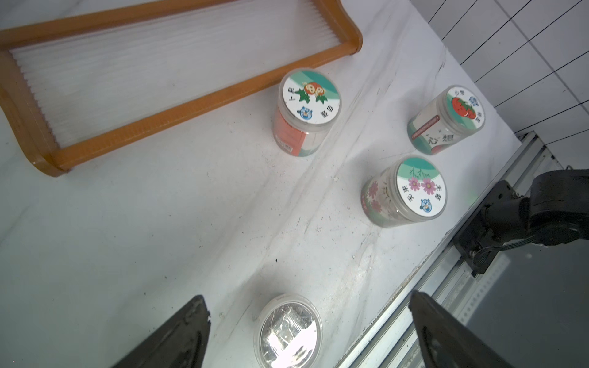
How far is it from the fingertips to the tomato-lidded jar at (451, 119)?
35 cm in a straight line.
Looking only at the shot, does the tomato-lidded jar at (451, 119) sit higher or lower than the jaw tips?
In the shot, the tomato-lidded jar at (451, 119) appears higher than the jaw tips.
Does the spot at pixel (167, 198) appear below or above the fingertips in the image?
In the image, the spot at pixel (167, 198) is above the fingertips.
